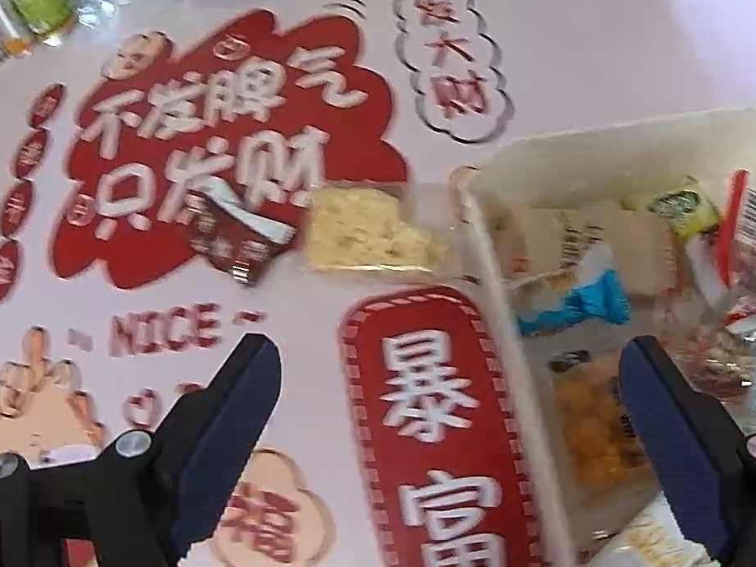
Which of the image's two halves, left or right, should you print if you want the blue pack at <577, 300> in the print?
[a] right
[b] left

[a] right

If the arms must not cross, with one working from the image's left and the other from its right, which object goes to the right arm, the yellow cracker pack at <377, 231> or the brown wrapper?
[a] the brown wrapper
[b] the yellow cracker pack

[b] the yellow cracker pack

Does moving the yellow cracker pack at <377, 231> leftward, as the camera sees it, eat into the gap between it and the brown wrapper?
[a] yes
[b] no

[a] yes

